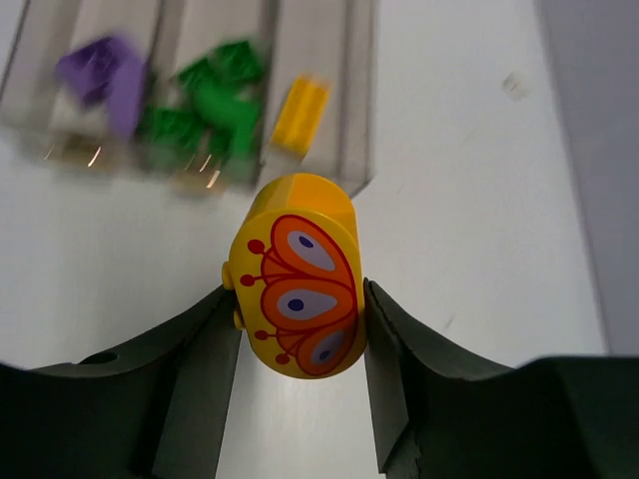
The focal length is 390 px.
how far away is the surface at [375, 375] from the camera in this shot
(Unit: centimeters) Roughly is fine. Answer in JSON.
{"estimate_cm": 11}
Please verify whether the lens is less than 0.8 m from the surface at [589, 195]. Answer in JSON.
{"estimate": true}
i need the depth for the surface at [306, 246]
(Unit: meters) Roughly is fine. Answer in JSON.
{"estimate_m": 0.12}
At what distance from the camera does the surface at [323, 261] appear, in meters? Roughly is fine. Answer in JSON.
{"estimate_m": 0.12}
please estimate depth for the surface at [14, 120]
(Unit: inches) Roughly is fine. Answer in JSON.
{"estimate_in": 11}
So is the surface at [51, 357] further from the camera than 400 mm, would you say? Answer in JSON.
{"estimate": false}
